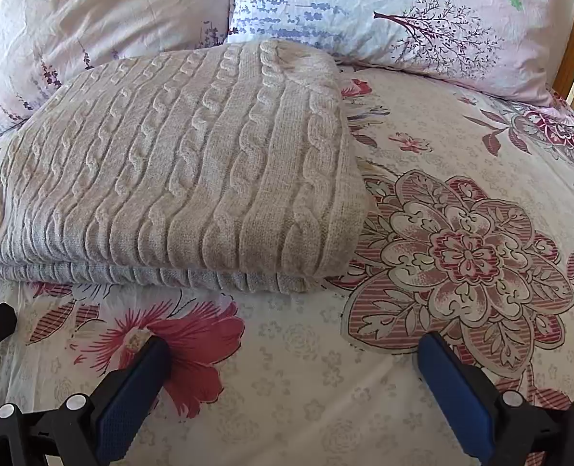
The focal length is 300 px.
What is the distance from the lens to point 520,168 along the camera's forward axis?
17.0cm

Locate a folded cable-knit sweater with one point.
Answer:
(180, 167)

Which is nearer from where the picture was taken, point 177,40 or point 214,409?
point 214,409

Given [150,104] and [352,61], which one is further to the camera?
[352,61]

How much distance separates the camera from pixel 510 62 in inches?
8.21

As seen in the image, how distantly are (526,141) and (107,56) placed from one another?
435mm

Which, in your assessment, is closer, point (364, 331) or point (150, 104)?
point (364, 331)

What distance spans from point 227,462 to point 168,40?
0.35 meters

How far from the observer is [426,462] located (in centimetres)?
6.9

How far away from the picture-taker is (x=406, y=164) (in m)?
0.17

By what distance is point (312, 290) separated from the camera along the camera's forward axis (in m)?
0.12

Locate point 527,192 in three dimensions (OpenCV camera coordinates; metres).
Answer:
(0.165, -0.031, 0.154)

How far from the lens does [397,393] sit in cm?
8.7

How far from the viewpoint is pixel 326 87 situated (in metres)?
0.13

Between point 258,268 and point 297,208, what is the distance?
24 mm

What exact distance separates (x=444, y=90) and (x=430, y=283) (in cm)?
23.7

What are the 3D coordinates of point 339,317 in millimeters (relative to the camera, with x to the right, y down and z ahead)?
(20, 32, 108)

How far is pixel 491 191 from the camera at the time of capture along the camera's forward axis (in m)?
0.15
